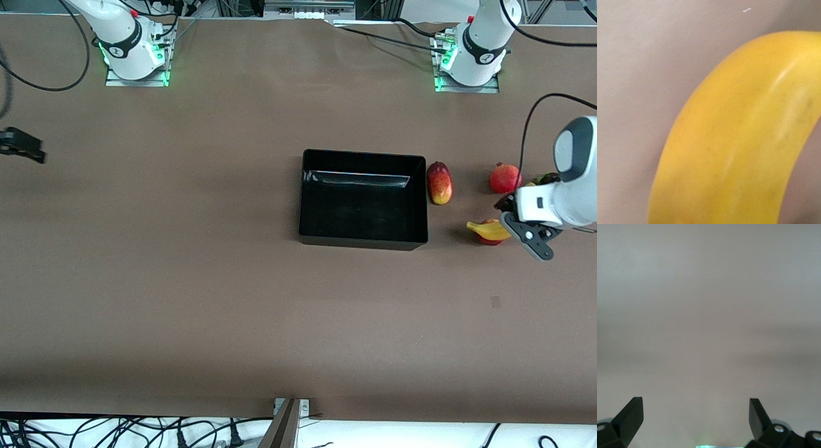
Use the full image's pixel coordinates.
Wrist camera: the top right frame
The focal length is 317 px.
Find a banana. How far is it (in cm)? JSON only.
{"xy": [739, 161], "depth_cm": 9.3}
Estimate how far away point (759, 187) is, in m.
0.096
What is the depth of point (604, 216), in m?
0.286
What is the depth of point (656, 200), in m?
0.104
